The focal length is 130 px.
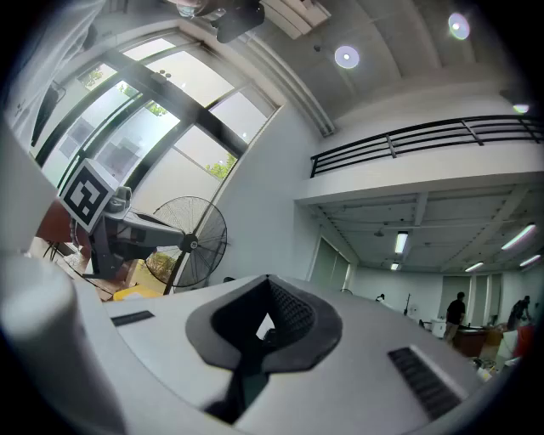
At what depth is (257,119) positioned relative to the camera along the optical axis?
2313 millimetres

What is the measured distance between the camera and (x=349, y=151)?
2.11 metres

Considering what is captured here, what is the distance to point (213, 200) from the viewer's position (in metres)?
1.56

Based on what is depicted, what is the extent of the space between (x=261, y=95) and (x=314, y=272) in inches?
180.75

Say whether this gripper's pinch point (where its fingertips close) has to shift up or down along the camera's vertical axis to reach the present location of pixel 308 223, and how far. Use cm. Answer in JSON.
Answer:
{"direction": "down", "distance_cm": 14.7}

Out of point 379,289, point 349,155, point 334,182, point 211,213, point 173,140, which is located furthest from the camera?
point 379,289

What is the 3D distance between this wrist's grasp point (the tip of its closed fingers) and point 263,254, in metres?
1.82

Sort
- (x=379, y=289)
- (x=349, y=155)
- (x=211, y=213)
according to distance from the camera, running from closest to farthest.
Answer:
(x=211, y=213) → (x=349, y=155) → (x=379, y=289)

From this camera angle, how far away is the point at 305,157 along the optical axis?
2726 mm

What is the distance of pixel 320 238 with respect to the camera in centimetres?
325.2

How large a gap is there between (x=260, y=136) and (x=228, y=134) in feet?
1.72

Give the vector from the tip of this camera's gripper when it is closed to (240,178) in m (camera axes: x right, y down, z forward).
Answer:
(-0.407, -0.529, 1.554)

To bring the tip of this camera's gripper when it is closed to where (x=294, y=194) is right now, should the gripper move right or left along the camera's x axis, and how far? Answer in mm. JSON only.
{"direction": "right", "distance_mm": 447}

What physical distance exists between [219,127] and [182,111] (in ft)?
2.03

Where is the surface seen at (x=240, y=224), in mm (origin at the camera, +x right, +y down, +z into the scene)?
(-401, 133, 1634)

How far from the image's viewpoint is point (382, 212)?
2.00 m

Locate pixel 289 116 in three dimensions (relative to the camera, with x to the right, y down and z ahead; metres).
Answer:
(0.408, -2.185, 2.460)

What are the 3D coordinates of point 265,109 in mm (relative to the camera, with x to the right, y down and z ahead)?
(-128, -2442, 2493)

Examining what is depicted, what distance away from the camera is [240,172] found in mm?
1670

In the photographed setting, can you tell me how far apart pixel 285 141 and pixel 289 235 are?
1.80 m

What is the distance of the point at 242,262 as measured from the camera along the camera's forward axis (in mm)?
1623

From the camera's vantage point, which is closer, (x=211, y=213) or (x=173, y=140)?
(x=211, y=213)

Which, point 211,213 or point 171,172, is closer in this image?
point 211,213

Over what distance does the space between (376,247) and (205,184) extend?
4.71 metres

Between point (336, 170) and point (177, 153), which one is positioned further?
point (336, 170)

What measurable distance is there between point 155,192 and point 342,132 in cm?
404.2

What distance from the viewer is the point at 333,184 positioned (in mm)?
1874
